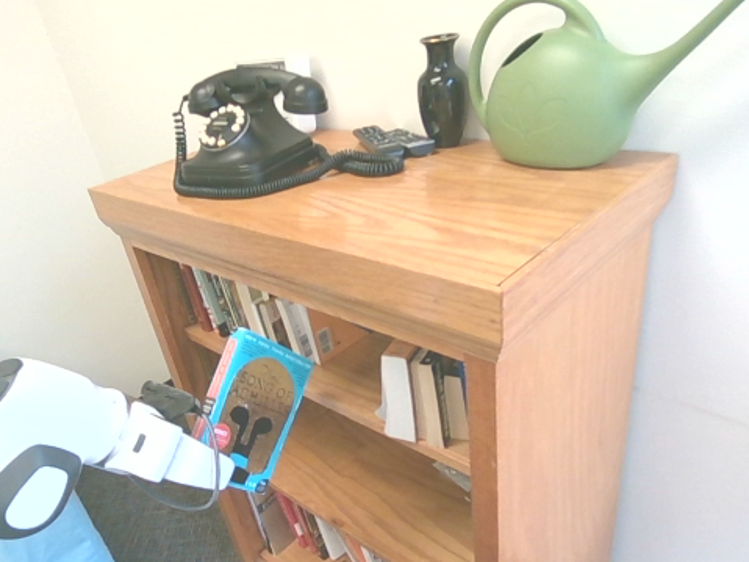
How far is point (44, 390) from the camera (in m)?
0.588
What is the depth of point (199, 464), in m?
0.667
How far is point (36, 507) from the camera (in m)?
0.598
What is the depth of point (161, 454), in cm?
64.3
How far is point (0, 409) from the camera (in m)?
0.567
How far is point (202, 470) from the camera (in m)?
0.670
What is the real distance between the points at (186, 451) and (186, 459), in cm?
0.8
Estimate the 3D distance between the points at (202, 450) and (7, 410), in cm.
19.5
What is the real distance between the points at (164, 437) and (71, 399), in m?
0.101
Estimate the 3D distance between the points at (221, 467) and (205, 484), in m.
0.025
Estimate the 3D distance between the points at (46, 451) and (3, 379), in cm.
7.9
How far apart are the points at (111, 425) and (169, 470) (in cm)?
7.8
